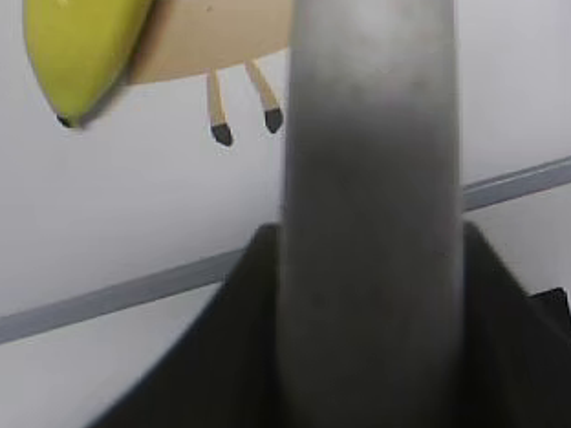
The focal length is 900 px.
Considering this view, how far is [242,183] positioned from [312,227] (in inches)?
7.51

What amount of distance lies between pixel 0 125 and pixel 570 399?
22.8 cm

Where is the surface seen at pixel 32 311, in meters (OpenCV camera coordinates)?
(-0.076, 0.029, 0.289)

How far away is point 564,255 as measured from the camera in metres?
0.268

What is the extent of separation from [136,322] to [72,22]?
3.98 inches

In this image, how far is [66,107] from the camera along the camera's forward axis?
25.3 cm

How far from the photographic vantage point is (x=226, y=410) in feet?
0.260

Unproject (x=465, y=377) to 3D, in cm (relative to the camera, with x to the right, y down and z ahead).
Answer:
(1.8, 1.6, 9.0)

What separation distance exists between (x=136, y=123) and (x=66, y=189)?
0.029 meters

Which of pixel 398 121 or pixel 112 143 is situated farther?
pixel 112 143

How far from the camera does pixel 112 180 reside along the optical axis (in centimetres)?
27.4

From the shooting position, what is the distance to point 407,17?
0.244 feet

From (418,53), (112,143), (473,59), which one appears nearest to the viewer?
(418,53)

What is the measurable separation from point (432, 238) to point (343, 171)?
0.034ft

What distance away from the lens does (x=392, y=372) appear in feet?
0.265

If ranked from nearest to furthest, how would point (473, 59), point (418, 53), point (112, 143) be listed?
point (418, 53) → point (473, 59) → point (112, 143)

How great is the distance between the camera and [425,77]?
0.247 ft

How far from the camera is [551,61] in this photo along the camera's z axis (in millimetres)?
248

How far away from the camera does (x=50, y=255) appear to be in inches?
11.14

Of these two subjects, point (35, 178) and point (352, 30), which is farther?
point (35, 178)

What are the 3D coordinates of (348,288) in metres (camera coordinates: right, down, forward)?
(0.006, 0.006, 0.079)
